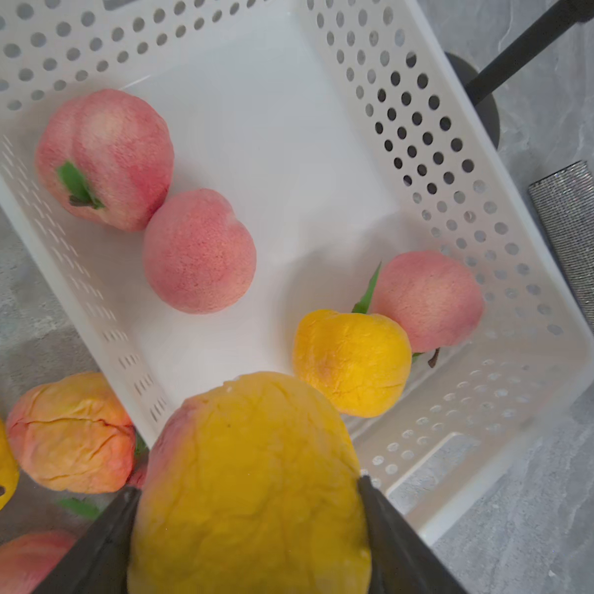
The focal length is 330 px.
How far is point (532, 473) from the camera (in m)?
0.288
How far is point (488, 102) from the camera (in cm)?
27.8
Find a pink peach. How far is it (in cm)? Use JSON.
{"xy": [107, 134], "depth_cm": 16.5}
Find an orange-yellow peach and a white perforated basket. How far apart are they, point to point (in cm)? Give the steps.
Orange-yellow peach: pixel (15, 568), depth ≈ 16.2 cm
White perforated basket: pixel (309, 97), depth ≈ 25.8 cm
Offset in the image plane ≈ 31.5 cm
Depth offset = 25.8 - 16.2 = 9.6 cm
Distance = √(offset in the image plane² + depth offset²) = √(31.5² + 9.6²) = 32.9 cm
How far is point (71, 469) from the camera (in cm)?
16.8
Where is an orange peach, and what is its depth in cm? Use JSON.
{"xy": [71, 434], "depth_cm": 16.9}
